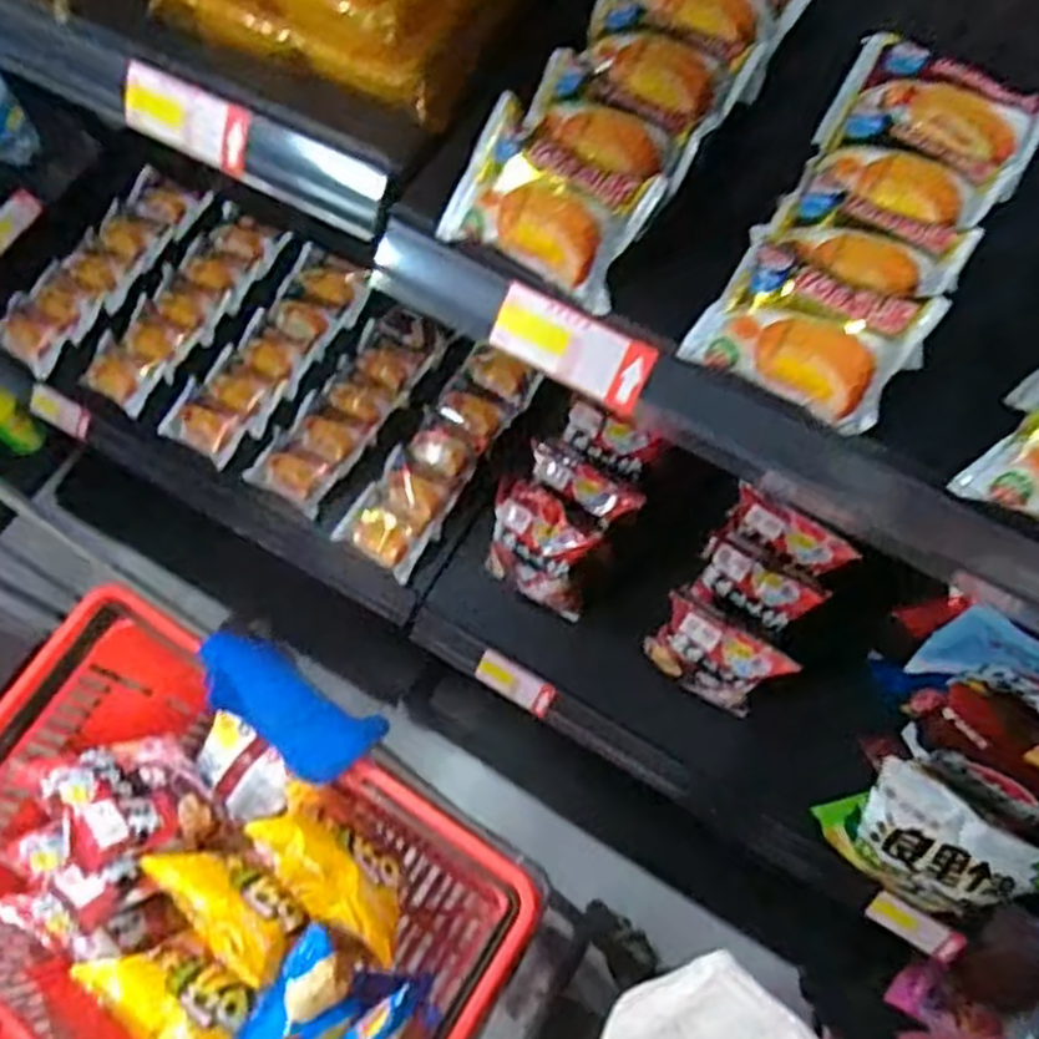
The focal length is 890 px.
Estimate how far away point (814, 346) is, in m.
0.433
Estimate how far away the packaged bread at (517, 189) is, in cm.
47.7
